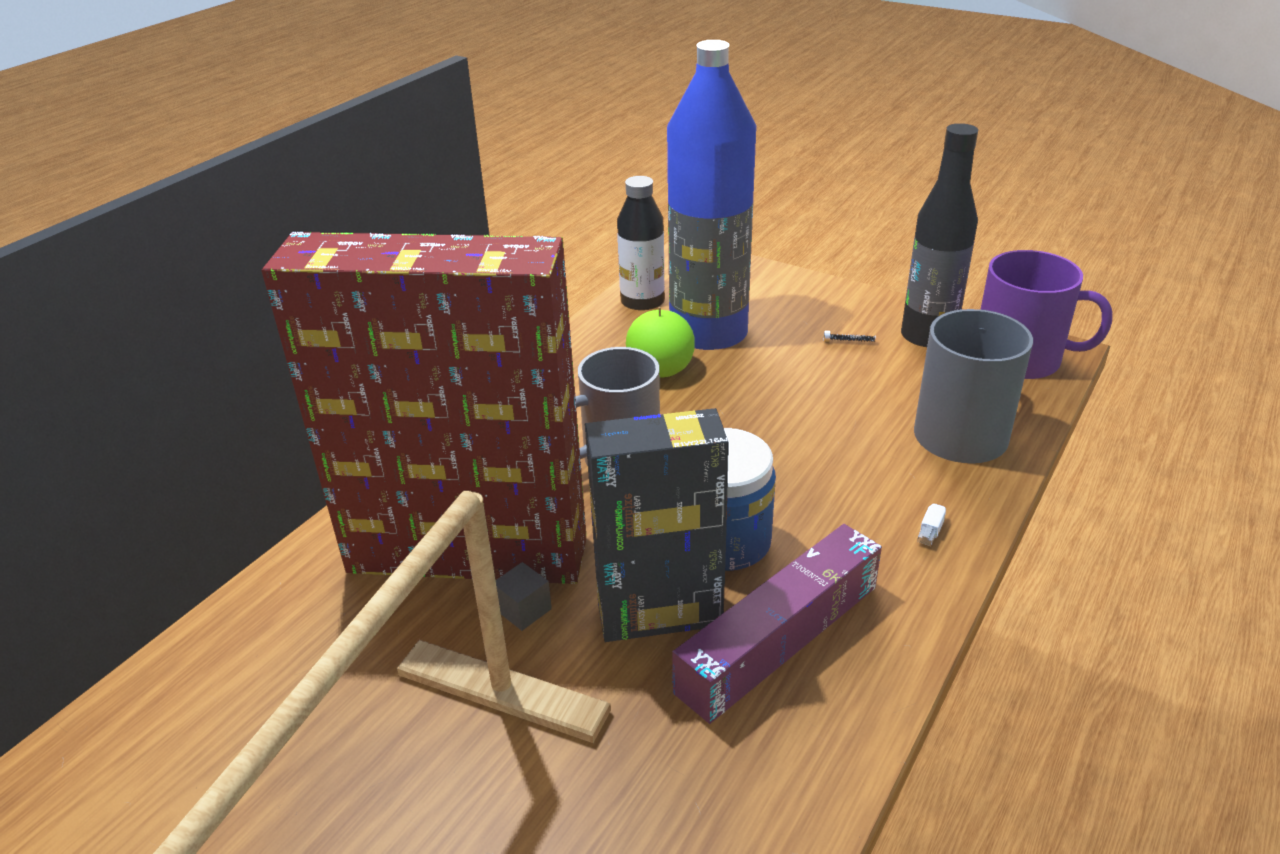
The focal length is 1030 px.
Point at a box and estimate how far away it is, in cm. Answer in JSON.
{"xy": [658, 521], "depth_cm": 72.0}
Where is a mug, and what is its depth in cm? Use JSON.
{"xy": [1042, 306], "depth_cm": 100.3}
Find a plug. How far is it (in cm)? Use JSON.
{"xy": [931, 524], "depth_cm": 86.3}
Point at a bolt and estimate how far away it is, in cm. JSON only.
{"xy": [848, 337], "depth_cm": 111.4}
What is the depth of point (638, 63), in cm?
444.6
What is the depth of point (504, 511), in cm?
79.5
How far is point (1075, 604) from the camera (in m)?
1.867
